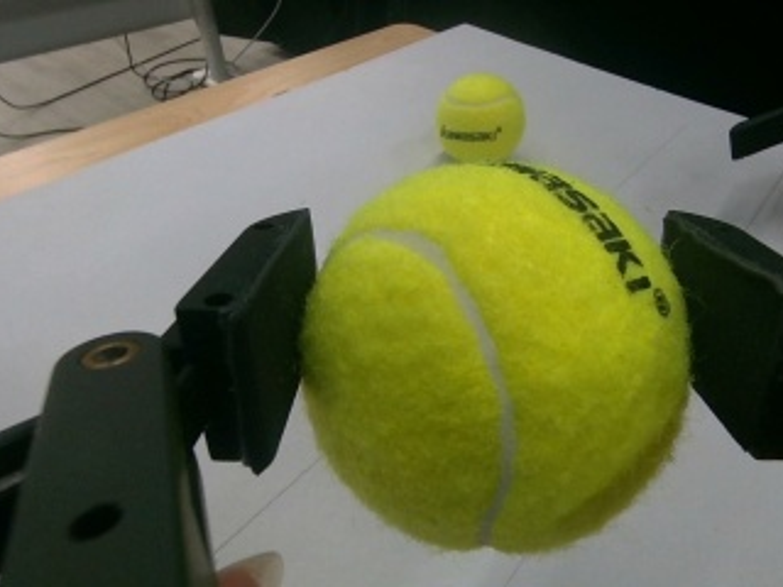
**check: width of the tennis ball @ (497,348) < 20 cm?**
Yes

